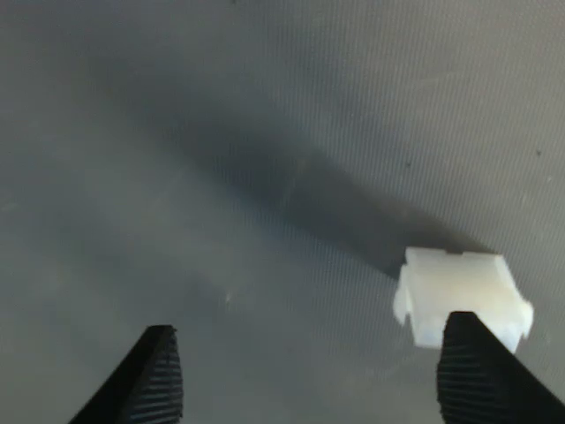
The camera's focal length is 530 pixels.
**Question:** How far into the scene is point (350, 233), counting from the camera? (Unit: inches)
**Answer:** About 5.4 in.

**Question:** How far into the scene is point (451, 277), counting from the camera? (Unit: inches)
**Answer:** About 5.1 in.

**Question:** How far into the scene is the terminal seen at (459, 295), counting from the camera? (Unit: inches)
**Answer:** About 4.9 in.

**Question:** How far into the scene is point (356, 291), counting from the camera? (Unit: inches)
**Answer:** About 5.8 in.

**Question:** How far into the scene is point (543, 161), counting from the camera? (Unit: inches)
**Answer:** About 4.9 in.

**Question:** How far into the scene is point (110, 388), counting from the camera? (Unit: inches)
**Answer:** About 3.6 in.

